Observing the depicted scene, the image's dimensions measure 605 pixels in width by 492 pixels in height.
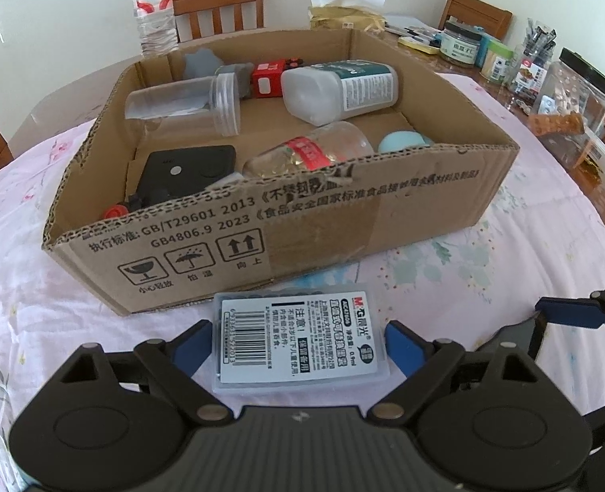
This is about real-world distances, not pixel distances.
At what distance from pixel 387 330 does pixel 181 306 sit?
0.113 m

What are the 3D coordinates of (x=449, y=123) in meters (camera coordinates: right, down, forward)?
(0.108, -0.091, 0.189)

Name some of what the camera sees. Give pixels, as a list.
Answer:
- clear flat plastic case (300, 341)

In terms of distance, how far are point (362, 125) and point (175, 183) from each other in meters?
0.152

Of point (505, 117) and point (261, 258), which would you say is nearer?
point (261, 258)

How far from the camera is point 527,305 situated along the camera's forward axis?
6.27 inches

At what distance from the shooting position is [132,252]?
11.0 centimetres

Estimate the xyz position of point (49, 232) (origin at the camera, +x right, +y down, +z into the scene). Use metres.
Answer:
(-0.109, -0.007, 0.094)

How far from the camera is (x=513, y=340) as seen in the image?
0.135m

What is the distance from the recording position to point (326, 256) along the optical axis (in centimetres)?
15.9

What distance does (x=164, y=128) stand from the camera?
22.6cm

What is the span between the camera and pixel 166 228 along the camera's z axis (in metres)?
0.106

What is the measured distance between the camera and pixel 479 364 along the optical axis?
0.076m

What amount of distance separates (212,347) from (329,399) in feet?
0.207

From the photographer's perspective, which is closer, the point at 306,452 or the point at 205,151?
the point at 306,452

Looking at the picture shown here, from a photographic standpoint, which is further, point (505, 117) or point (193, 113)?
point (505, 117)

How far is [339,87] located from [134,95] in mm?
159

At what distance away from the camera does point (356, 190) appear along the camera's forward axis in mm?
123
